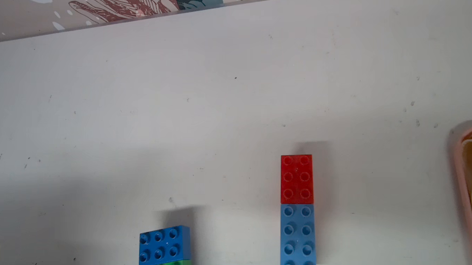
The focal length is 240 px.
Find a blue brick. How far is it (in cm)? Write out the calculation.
Pixel: (297, 214)
Endpoints: (280, 243), (315, 243)
Size in the image = 315 - 280 = 35 px
True size ≈ 3.1 cm
Depth = focal length × true size / size in the image = 240 × 3.1 / 35 = 21.3 cm
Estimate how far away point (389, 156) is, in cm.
26.2
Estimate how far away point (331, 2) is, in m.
0.354
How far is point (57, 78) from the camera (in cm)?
42.2
